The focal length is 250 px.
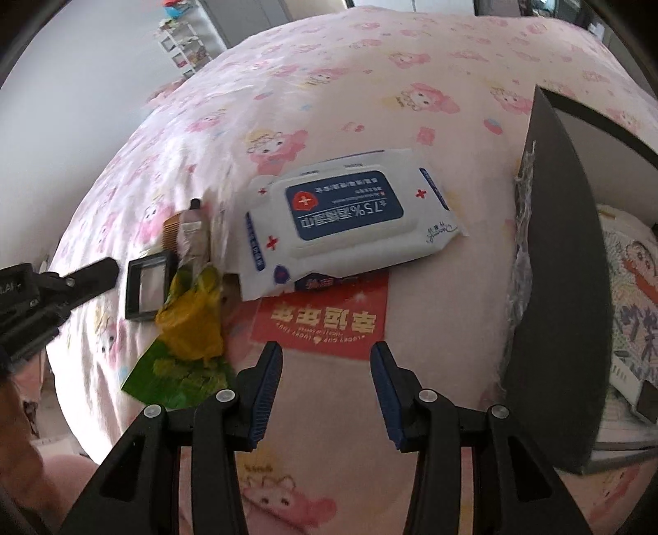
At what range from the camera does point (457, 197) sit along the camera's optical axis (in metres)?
0.175

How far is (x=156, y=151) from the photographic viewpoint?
15.15 inches

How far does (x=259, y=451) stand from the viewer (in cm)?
14.1

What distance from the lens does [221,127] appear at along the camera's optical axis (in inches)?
12.73

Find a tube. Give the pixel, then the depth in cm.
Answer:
(193, 229), 22.6 cm

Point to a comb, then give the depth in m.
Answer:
(171, 229), 0.247 m

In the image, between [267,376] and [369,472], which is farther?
[369,472]

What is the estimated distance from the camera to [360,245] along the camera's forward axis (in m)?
0.152

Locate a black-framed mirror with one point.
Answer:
[145, 283]

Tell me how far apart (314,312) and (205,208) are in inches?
6.88

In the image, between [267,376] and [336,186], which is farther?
[336,186]

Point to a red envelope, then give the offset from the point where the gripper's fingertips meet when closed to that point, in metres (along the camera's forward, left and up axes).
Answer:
[324,316], offset (0.037, 0.001, 0.013)

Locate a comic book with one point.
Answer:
(633, 309)

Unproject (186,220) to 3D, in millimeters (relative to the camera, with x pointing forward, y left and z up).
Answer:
(230, 143, 62)

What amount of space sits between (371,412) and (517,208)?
19.0 centimetres

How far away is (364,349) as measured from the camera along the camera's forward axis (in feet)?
0.496

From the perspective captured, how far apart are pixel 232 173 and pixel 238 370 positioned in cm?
21.1

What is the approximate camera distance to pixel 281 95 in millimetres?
325

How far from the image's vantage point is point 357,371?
148 mm

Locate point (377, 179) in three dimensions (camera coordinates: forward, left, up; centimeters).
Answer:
(16.5, -3.7, 7.1)

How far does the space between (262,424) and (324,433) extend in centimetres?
8.2

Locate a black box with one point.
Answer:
(555, 288)

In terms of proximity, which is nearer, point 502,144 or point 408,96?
point 502,144
